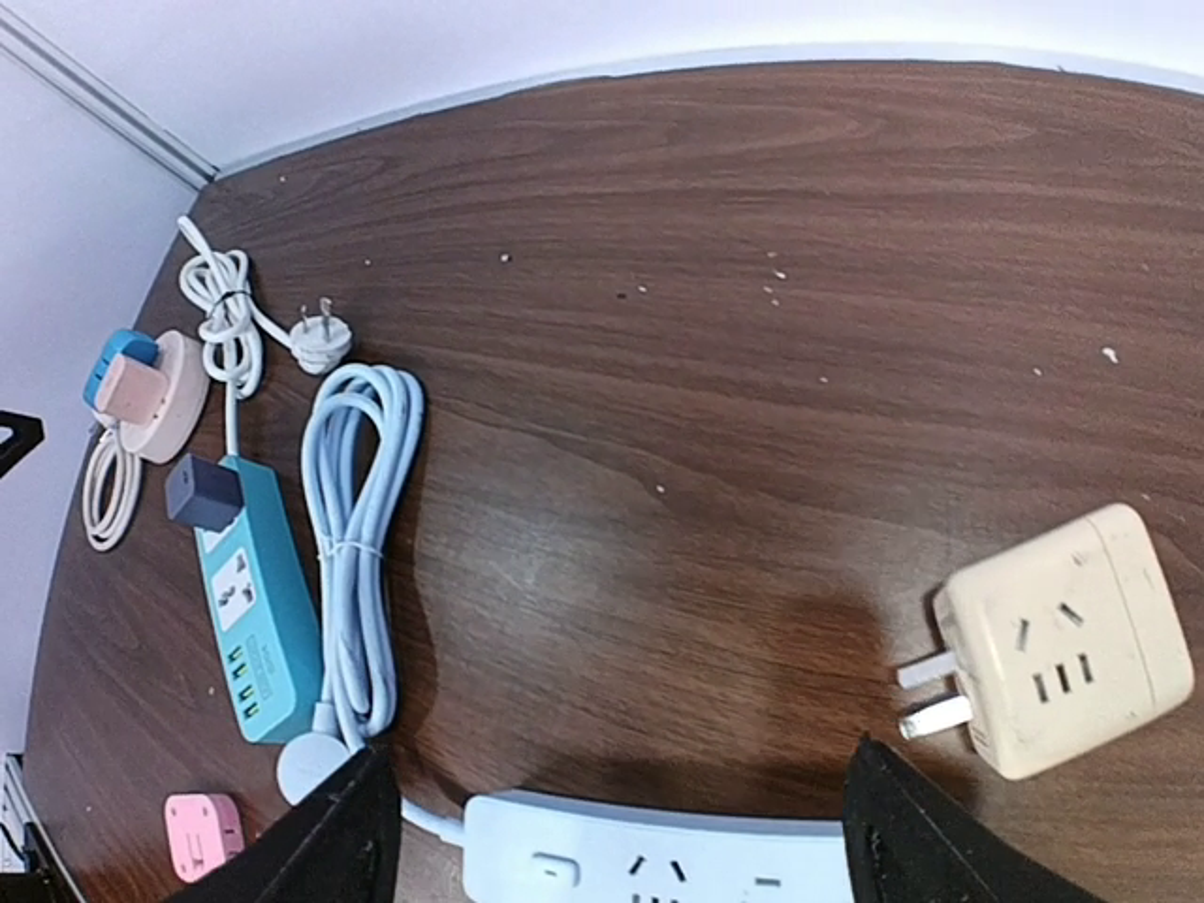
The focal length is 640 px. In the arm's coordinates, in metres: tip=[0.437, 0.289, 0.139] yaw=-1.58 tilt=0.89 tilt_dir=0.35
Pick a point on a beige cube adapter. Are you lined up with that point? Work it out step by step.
Beige cube adapter: at (1073, 640)
Spot straight below the gripper: (768, 739)
Offset right in the picture ≈ 0.091 m
Offset up in the picture ≈ 0.018 m
Picture right, in the arm's axes = (cos(yaw), sin(yaw)) = (cos(-1.58), sin(-1.58)) = (-0.009, -1.000)
Picture up, in the arm's axes = (-sin(yaw), cos(yaw)) = (1.000, -0.009)
Move = offset right × picture right + offset up × picture up = 0.091 × (-0.009, -1.000) + 0.018 × (1.000, -0.009) = (0.017, -0.091) m
Target = tip + move = (0.437, 0.289) + (0.017, -0.091) = (0.454, 0.198) m
Length of the move = √(0.017² + (-0.091)²) = 0.093 m
Lined up (within 0.02 m)? 0.093 ≥ 0.02, so no
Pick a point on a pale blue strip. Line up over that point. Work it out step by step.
Pale blue strip: at (659, 856)
Spot straight below the gripper: (768, 739)
Offset right in the picture ≈ -0.030 m
Offset up in the picture ≈ -0.036 m
Picture right, in the arm's axes = (cos(yaw), sin(yaw)) = (cos(-1.58), sin(-1.58)) = (-0.009, -1.000)
Picture up, in the arm's axes = (-sin(yaw), cos(yaw)) = (1.000, -0.009)
Move = offset right × picture right + offset up × picture up = -0.030 × (-0.009, -1.000) + (-0.036) × (1.000, -0.009) = (-0.036, 0.030) m
Target = tip + move = (0.437, 0.289) + (-0.036, 0.030) = (0.401, 0.319) m
Length of the move = √((-0.036)² + 0.030²) = 0.047 m
Already lined up (within 0.02 m)? 0.047 ≥ 0.02, so no
